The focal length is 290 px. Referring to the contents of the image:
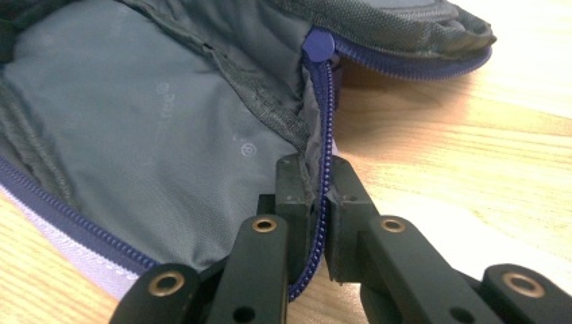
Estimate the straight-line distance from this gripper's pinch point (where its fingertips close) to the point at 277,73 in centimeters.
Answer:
4.7

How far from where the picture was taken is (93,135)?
0.12 meters

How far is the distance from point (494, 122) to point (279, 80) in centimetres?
9.8

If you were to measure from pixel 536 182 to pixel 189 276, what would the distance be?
133mm

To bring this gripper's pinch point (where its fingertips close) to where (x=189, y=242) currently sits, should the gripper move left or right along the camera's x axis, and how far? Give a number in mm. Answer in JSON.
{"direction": "left", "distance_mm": 39}

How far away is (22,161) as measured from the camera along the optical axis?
10.8cm

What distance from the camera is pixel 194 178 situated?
100 millimetres

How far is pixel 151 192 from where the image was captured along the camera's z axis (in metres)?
0.10

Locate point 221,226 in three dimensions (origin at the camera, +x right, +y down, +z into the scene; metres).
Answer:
(-0.020, 0.020, 0.093)

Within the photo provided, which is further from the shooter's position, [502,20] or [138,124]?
[502,20]

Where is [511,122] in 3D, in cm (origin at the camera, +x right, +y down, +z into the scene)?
(10.1, -1.8, 13.0)

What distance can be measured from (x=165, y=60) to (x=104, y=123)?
0.05 meters

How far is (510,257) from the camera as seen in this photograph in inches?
4.08

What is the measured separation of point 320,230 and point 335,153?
0.05m

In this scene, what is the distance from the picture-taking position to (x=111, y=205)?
0.10 meters

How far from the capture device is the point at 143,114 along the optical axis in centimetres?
12.5

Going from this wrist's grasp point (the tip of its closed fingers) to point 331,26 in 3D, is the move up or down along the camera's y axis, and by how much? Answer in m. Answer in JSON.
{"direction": "up", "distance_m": 0.051}

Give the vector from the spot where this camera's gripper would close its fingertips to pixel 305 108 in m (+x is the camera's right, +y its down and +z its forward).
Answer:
(-0.001, -0.027, 0.002)

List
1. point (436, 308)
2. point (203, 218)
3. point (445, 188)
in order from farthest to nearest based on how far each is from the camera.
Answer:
point (445, 188), point (203, 218), point (436, 308)

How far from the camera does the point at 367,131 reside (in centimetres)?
13.4

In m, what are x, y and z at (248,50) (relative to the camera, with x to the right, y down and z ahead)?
(-0.016, -0.050, 0.132)

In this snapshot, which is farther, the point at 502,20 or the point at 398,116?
the point at 502,20

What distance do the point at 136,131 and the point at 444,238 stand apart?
12.6cm

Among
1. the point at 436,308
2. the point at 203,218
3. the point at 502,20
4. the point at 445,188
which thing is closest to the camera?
the point at 436,308

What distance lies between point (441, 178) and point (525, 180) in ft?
0.11

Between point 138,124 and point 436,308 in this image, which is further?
point 138,124

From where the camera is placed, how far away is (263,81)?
0.431 ft
